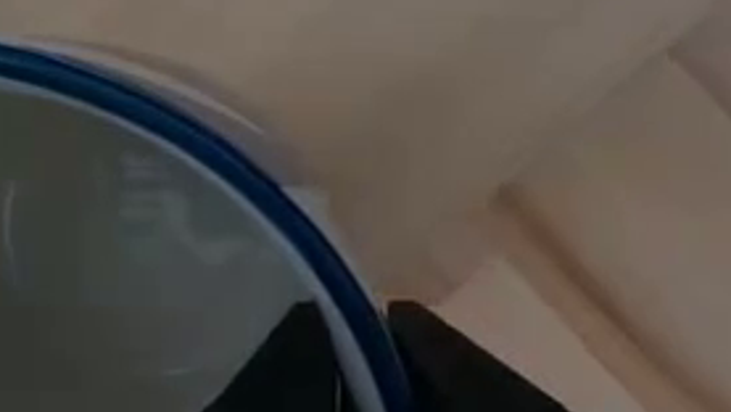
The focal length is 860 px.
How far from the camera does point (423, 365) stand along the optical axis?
3.37 inches

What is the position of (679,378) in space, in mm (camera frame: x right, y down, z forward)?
(113, 63, 322)

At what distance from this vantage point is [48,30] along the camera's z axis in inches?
8.16

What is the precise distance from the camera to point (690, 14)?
0.553 feet

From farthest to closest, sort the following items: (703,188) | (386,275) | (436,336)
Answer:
1. (703,188)
2. (386,275)
3. (436,336)

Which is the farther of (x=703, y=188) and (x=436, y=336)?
(x=703, y=188)

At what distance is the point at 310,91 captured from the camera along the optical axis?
0.627 ft

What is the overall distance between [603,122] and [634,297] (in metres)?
0.07

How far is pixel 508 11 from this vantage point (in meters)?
0.18

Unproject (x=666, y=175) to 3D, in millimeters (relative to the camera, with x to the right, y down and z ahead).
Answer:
(106, -11, 313)

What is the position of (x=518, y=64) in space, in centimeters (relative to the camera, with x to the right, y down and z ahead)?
(3.1, -2.9, 17.8)

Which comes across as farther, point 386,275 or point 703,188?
point 703,188

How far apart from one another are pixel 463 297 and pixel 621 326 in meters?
0.06

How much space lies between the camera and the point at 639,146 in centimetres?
31.4

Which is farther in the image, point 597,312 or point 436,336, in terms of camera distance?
point 597,312

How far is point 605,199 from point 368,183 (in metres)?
0.16

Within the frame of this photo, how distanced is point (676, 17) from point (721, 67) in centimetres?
14.8

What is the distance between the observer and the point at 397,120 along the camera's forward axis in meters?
0.19

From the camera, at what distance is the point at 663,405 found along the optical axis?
1.066 ft

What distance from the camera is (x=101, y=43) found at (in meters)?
0.20

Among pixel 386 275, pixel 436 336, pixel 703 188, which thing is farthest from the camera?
pixel 703 188

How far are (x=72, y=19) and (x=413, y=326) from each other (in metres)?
0.15

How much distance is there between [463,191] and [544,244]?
151 millimetres
